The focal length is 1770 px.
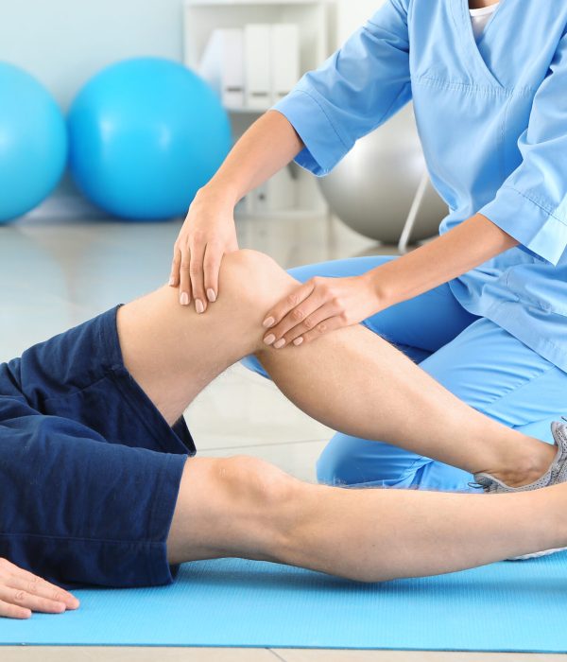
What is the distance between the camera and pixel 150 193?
7603mm

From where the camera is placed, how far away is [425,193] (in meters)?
6.22

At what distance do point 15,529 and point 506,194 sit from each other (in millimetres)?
743

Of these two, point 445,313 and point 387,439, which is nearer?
point 387,439

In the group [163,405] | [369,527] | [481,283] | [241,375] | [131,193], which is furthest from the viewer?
[131,193]

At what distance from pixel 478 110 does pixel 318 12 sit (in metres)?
5.93

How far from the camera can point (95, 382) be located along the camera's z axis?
2013 mm

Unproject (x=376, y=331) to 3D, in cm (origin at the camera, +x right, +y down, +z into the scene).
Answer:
(14, 0, 262)

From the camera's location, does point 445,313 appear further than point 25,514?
Yes

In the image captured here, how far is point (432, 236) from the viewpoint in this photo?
6.77 m

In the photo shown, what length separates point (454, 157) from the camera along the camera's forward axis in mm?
2474

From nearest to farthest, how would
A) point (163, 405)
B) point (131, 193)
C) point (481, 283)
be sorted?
point (163, 405) → point (481, 283) → point (131, 193)

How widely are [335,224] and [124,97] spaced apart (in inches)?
43.3

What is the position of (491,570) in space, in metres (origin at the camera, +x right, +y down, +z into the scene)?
(0.23, 0.27, 1.99)

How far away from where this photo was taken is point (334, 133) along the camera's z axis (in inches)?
105

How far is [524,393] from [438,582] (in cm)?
52

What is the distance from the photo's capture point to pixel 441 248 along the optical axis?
7.01ft

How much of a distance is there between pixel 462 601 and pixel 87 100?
6.07m

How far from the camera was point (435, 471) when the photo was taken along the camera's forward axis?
96.4 inches

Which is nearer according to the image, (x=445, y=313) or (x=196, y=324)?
(x=196, y=324)

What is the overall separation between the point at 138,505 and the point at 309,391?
332mm

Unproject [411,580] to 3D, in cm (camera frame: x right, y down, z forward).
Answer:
(14, 27, 191)

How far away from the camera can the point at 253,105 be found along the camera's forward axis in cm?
821
